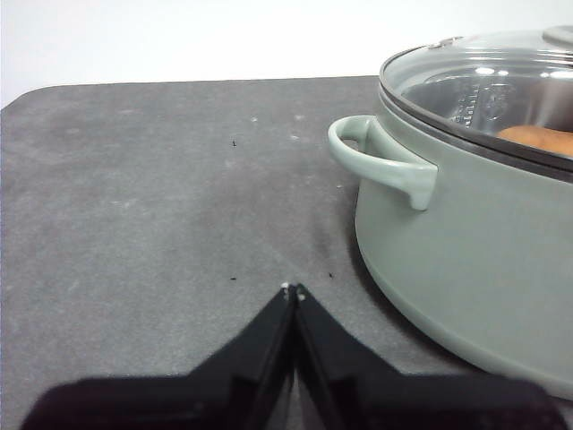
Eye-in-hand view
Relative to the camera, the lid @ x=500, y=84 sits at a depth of 31.4 centimetres.
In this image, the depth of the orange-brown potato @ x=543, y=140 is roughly 25.1 centimetres.
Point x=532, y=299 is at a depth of 18.2 centimetres.
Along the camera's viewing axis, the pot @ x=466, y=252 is 19.3 centimetres out.
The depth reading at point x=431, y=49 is 29.7 centimetres.
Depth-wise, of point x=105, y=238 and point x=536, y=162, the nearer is point x=536, y=162.
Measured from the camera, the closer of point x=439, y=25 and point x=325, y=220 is point x=325, y=220.
